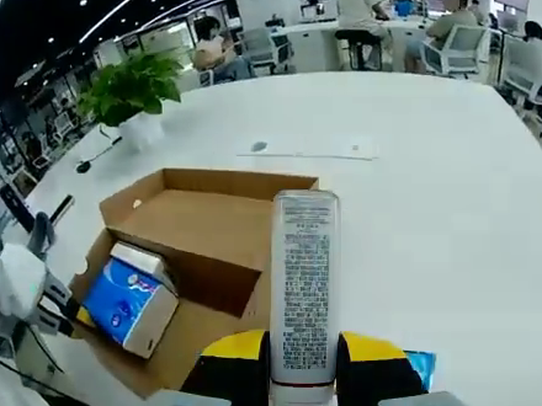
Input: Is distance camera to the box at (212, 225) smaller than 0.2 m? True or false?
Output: false
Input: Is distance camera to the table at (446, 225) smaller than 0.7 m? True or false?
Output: true
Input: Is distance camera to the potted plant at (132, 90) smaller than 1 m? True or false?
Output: true
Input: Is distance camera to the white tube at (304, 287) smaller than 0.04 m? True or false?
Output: false
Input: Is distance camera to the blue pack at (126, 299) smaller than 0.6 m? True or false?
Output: true
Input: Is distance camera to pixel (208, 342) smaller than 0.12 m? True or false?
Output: false
